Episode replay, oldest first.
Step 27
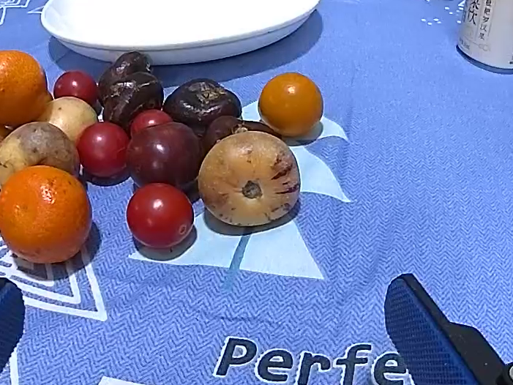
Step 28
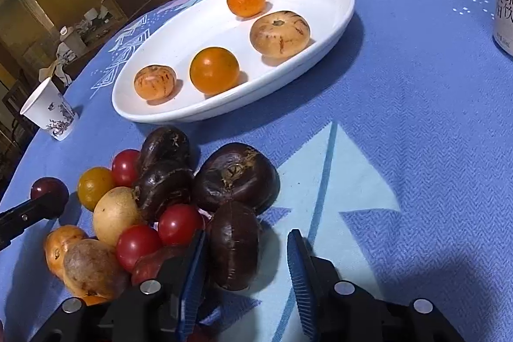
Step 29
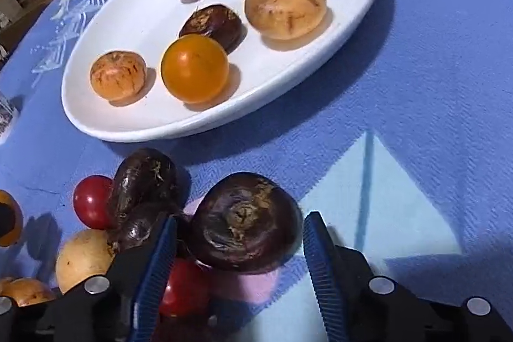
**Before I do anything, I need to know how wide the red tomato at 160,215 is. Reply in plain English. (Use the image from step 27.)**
I'd estimate 3.1 centimeters.

